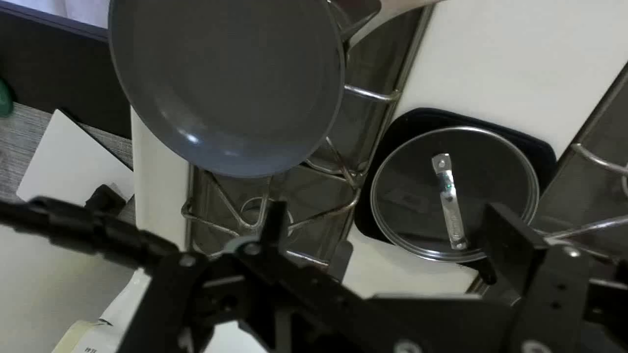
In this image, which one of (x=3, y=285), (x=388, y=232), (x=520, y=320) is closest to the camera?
(x=520, y=320)

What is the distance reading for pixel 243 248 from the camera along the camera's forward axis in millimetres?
116

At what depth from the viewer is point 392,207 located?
410 mm

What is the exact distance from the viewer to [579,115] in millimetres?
329

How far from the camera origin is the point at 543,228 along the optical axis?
413mm

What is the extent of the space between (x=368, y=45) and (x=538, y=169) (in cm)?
20.6

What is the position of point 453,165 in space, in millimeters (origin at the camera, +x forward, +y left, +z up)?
(369, -140, 13)

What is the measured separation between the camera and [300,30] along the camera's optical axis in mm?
307

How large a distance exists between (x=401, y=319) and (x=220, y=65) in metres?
0.32

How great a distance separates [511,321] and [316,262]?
1.407 feet

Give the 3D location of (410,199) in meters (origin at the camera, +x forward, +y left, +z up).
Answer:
(0.400, -0.105, -0.023)

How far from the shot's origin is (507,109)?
33.9cm

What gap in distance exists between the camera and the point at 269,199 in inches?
18.28

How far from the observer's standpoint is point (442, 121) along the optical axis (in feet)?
1.15

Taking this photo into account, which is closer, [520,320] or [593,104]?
[520,320]

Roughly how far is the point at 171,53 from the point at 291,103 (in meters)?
0.12

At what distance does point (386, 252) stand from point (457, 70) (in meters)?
0.23

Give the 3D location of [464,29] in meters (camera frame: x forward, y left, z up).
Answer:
(0.314, -0.129, 0.130)

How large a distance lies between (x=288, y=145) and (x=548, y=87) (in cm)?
24.1

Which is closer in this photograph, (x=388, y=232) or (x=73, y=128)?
(x=388, y=232)

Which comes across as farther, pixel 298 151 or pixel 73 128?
pixel 73 128

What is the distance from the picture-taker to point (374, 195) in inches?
15.93

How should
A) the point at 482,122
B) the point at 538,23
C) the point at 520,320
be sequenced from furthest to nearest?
the point at 482,122, the point at 538,23, the point at 520,320
